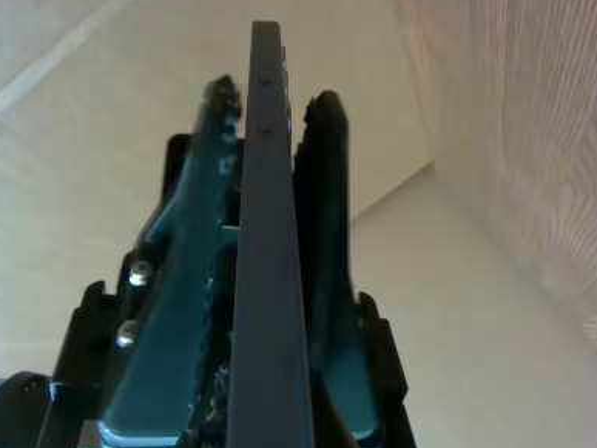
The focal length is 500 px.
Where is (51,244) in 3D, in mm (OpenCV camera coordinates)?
(-289, 24, 575)

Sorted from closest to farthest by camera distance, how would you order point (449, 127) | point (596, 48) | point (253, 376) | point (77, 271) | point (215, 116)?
point (253, 376), point (215, 116), point (596, 48), point (77, 271), point (449, 127)

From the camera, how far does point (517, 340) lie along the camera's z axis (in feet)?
2.950

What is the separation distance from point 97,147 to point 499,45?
38.3cm

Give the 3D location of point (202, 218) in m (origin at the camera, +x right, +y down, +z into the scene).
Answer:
(-0.019, -0.001, 0.098)

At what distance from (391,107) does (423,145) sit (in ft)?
0.626

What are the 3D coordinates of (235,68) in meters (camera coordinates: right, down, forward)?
(-0.065, -0.159, 0.506)

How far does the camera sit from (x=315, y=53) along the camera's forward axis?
553 millimetres

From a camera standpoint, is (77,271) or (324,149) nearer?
(324,149)

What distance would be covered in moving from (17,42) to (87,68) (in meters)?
0.060

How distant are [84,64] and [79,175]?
0.141m

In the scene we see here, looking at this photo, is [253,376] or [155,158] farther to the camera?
[155,158]

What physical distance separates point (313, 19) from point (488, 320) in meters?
0.653

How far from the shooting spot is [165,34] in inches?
16.91

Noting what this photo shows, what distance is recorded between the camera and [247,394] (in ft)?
0.214

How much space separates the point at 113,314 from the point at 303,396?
10.8cm

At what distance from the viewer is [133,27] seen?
40.7 cm

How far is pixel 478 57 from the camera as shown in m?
0.466

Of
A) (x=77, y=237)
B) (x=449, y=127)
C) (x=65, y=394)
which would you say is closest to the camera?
(x=65, y=394)

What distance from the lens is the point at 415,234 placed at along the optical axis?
1011mm

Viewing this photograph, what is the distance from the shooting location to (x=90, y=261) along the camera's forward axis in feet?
2.121

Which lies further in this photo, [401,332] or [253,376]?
[401,332]

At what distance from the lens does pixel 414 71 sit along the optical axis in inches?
26.29
